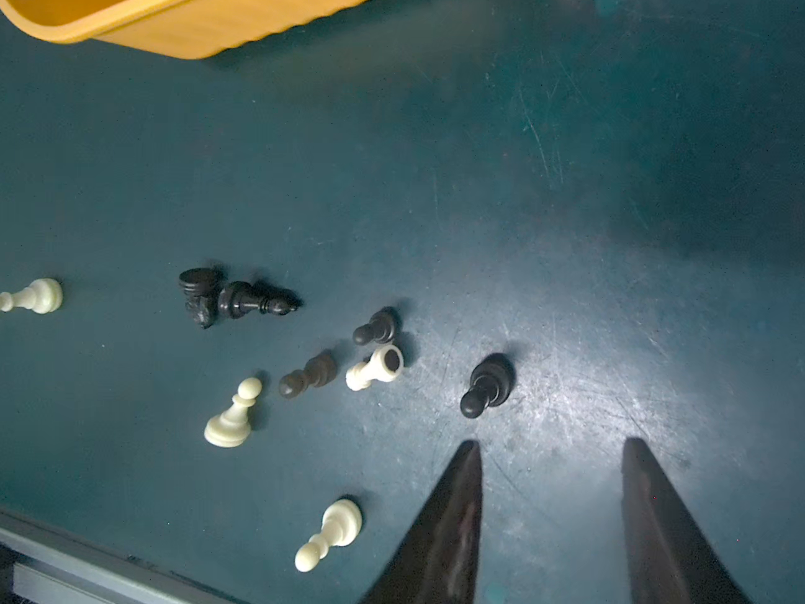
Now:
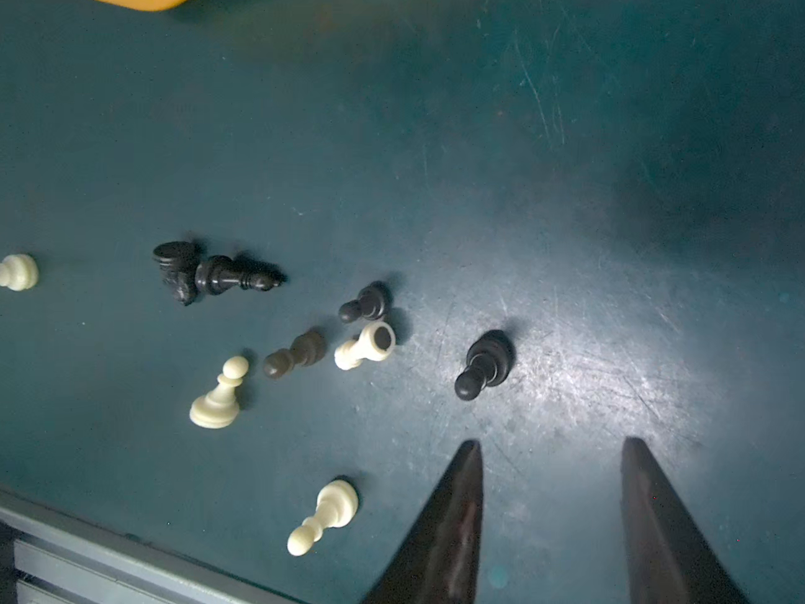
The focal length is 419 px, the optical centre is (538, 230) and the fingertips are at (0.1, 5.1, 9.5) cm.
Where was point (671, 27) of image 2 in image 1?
[657, 82]
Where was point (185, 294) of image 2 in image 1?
[205, 318]
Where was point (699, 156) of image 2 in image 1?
[682, 197]
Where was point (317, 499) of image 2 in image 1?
[323, 518]
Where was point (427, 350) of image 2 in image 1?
[433, 372]
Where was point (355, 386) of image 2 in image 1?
[364, 407]
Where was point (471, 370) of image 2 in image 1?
[475, 389]
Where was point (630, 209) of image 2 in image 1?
[621, 242]
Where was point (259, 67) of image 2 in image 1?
[286, 110]
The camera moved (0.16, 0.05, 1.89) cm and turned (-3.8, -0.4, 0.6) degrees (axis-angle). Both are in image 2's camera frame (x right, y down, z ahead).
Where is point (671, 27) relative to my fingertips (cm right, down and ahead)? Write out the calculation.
In image 1: (657, 82)
Lens distortion: small
Without the rotation = (657, 82) rotated by (3.8, 0.4, -0.6) degrees = (662, 48)
Shift in y = 48 - 27 = 21 px
Pixels from centre = 48 - 230 = -182 px
Depth = (focal length · move down - pixels from centre · move ahead) / shift = (419 · 0.05 - (-182) · 1.89) / 21 = (20.95 - (-343.98)) / 21 = 364.93 / 21 = 17.4 cm
Right of the camera ≈ 5.5 cm
Down from the camera ≈ -7.9 cm
Offset = (right, down, depth) - fingertips = (5.5, -7.9, 17.4) - (0.1, 5.1, 9.5) = (5.4, -13.0, 7.9) cm
Would closing now pinch that exact spot? no
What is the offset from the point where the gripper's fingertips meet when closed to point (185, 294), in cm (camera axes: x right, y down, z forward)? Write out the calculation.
In image 1: (205, 318)
Lens distortion: small
Without the rotation = (205, 318) rotated by (3.8, 0.4, -0.6) degrees = (214, 292)
Shift in x = 214 - 185 = 29 px
Pixels from centre = 214 - 538 = -324 px
Depth = (focal length · move right - pixels from centre · move ahead) / shift = (419 · 0.16 - (-324) · 1.89) / 29 = (67.04 - (-612.36)) / 29 = 679.4 / 29 = 23.4 cm
Right of the camera ≈ -19.9 cm
Down from the camera ≈ 3.4 cm
Offset = (right, down, depth) - fingertips = (-19.9, 3.4, 23.4) - (0.1, 5.1, 9.5) = (-20.0, -1.7, 13.9) cm
Would closing now pinch that exact spot? no
